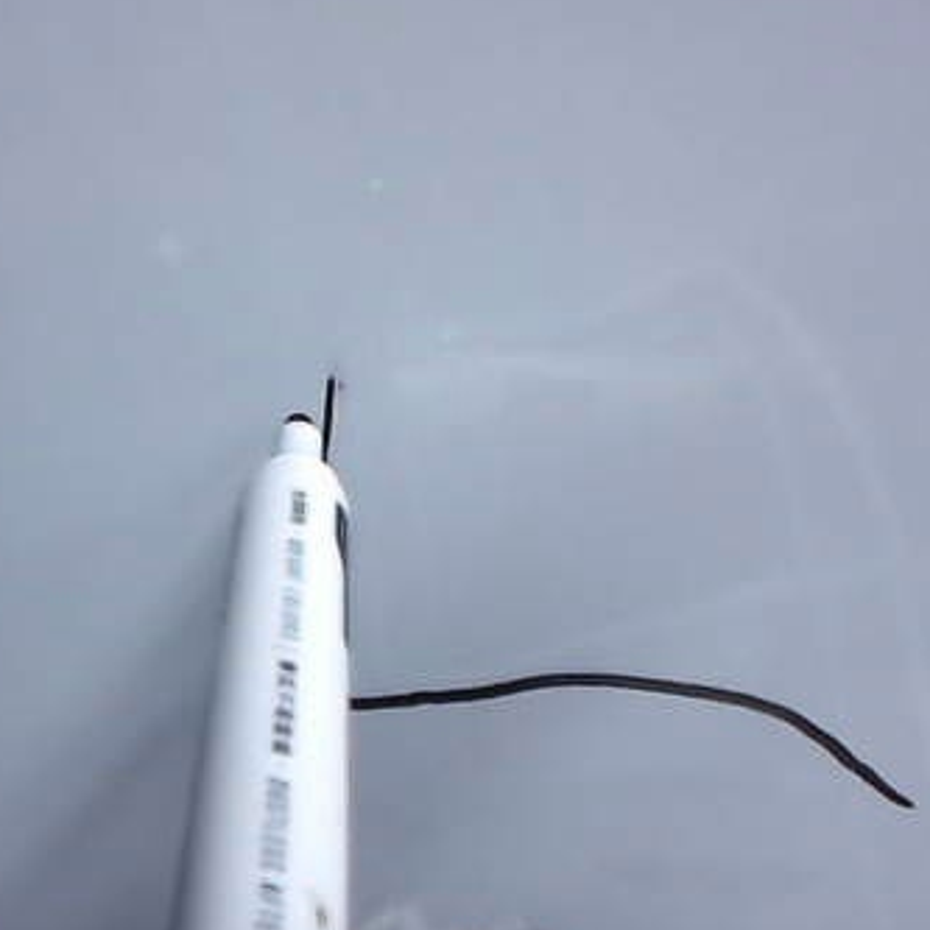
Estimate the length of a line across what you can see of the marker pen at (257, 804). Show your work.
Real span: about 1.3 cm
Opposite edges: (196, 795), (347, 819)
Span in pixels = sqrt((347 - 196)^2 + (819 - 795)^2) = 153 px
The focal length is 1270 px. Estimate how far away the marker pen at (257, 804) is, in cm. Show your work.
Depth = focal length * real span / span in pixels = 1270 * 1.3 / 153 = 10.8 cm
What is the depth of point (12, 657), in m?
0.222
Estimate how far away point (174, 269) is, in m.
0.189
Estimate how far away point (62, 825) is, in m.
0.232
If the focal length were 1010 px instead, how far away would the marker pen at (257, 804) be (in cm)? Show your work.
Depth = focal length * real span / span in pixels = 1010 * 1.3 / 153 = 8.6 cm
